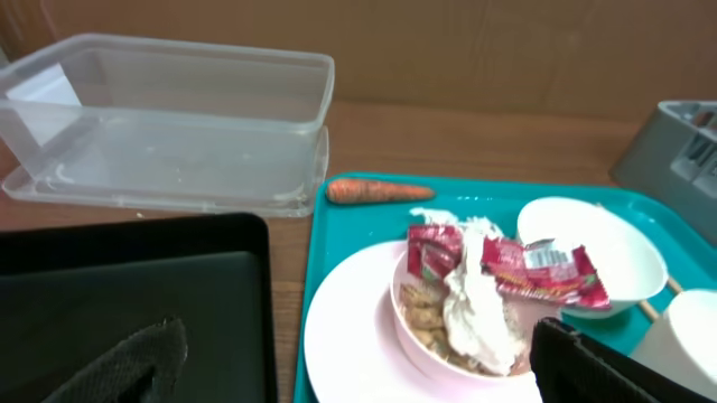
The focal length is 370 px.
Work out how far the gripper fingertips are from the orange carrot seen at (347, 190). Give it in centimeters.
28.9

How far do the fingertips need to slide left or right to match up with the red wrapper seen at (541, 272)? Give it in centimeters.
13.5 to the right

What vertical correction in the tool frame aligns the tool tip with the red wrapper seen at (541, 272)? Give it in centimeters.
9.2 down

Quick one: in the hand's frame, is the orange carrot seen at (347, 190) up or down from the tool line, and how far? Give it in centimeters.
8.4 down

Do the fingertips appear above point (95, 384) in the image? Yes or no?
Yes.

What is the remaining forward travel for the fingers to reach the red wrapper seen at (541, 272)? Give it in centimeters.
14.8

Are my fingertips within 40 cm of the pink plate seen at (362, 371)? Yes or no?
Yes.

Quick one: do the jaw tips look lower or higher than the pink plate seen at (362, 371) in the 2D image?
Higher.

